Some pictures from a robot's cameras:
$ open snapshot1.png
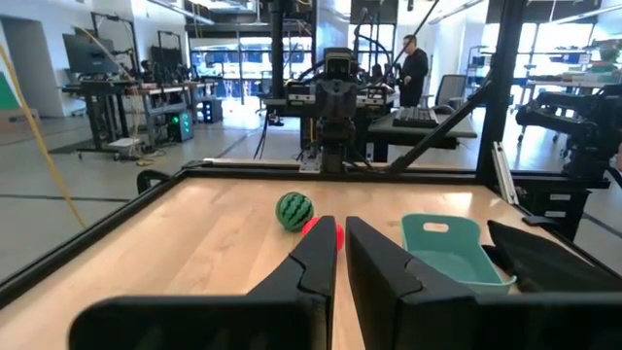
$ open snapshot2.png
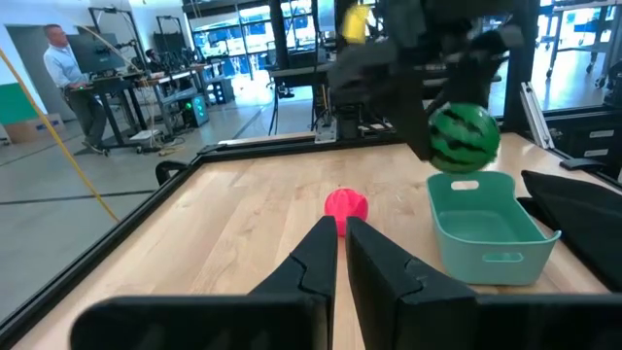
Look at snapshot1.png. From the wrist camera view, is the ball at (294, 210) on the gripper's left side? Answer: Yep.
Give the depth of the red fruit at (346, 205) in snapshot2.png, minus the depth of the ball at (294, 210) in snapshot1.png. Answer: -97 mm.
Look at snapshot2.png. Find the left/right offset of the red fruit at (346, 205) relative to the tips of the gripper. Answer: 32 mm to the right.
